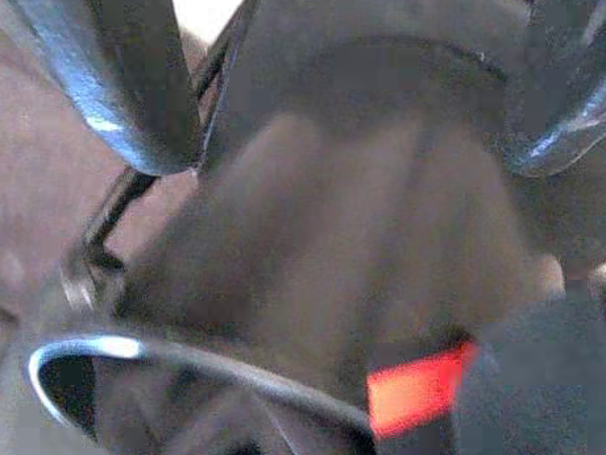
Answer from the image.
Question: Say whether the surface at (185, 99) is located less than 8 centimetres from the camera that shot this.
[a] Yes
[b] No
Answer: b

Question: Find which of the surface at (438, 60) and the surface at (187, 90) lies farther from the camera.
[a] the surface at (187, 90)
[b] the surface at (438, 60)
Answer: b

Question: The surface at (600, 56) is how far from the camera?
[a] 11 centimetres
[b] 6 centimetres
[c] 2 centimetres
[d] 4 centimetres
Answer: b

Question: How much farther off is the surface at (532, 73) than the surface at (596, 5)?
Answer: 2 centimetres.

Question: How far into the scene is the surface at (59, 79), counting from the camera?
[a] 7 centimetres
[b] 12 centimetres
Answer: a

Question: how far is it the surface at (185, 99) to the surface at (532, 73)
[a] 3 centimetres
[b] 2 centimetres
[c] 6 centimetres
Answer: c

